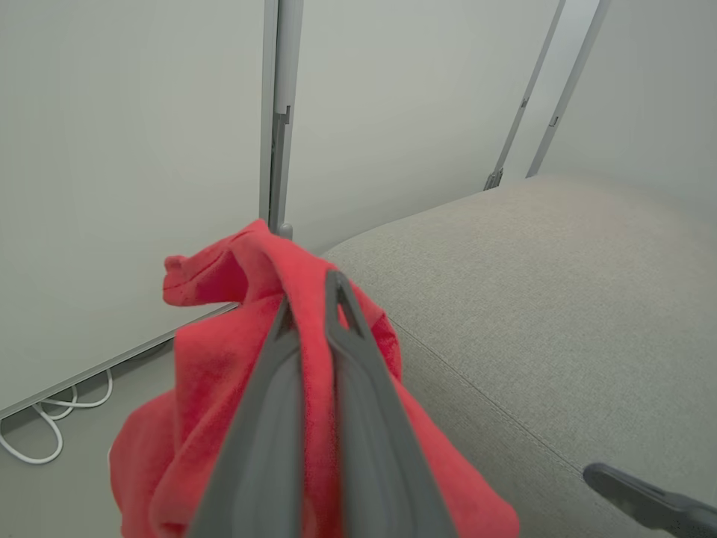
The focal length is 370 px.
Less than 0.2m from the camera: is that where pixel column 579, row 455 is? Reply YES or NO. NO
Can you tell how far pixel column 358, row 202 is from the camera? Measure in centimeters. That's 98.9cm.
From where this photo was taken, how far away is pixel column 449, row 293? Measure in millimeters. That's 511mm.
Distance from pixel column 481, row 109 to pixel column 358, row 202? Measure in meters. Just about 0.539m.
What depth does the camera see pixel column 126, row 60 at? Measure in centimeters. That's 44.0cm.
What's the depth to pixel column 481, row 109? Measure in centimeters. The depth is 117.1cm.
